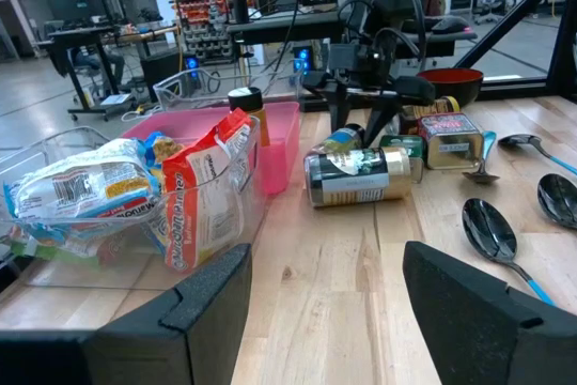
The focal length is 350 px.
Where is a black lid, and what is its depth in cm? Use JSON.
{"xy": [245, 96], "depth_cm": 44.6}
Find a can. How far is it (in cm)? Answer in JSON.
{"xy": [359, 175], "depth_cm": 36.9}
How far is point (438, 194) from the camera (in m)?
0.397
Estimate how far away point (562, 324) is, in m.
0.059
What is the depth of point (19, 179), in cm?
34.4
